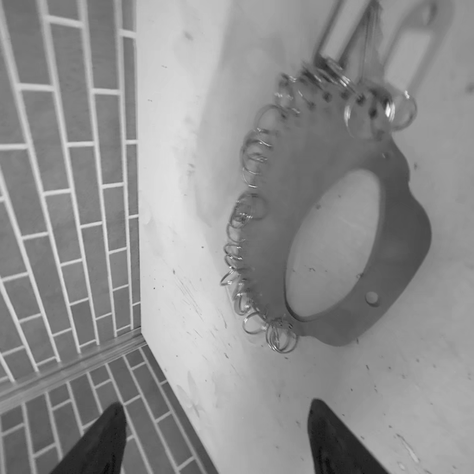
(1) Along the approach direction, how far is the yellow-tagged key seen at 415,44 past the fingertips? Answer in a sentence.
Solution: Along where the gripper points, the separation between its tips and the yellow-tagged key seen at 415,44 is 8.3 cm.
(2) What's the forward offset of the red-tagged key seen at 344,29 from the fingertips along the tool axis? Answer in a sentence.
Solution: The forward distance from the fingertips along the gripper's pointing direction to the red-tagged key seen at 344,29 is 11.1 cm.
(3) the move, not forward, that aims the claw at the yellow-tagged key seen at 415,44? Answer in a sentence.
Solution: Lining up the fingers on the yellow-tagged key seen at 415,44 means moving them 9.1 cm to the right and 11.4 cm up.
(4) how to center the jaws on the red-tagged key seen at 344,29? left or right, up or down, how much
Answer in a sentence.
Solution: The in-plane displacement between the gripper axis and the red-tagged key seen at 344,29 amounts to 7.0 cm to the right and 12.6 cm up.
